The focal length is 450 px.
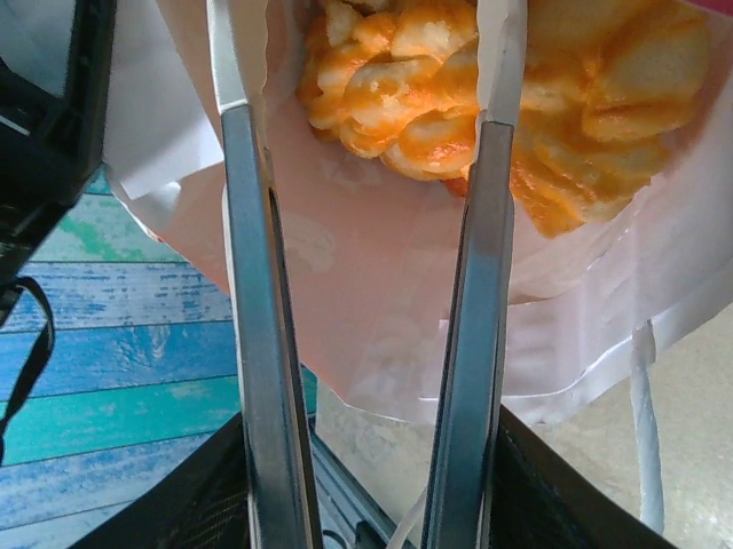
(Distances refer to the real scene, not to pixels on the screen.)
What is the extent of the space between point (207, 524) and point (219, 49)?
0.284 feet

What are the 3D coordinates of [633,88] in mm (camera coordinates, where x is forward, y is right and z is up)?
(127, 77, 53)

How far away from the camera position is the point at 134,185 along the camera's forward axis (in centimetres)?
16.5

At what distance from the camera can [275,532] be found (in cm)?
7.0

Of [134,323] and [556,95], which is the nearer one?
[556,95]

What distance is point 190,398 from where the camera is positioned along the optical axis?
61.5 centimetres

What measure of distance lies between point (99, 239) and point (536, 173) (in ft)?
1.769

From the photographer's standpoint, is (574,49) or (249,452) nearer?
(249,452)

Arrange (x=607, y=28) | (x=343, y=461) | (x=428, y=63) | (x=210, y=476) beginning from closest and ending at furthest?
(x=210, y=476) → (x=607, y=28) → (x=428, y=63) → (x=343, y=461)

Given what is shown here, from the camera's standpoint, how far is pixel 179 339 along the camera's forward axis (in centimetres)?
59.5

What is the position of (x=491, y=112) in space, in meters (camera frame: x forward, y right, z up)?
(0.089, 0.025, 0.032)

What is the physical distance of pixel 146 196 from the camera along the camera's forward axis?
170 mm

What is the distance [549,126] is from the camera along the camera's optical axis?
143 mm

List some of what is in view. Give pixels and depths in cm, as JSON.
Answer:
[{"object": "fake bread", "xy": [401, 93], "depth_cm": 16.8}]

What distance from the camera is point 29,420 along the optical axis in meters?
0.525

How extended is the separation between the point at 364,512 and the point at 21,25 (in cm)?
53.0

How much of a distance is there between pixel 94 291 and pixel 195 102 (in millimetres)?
471

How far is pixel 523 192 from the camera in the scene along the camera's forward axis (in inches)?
6.11
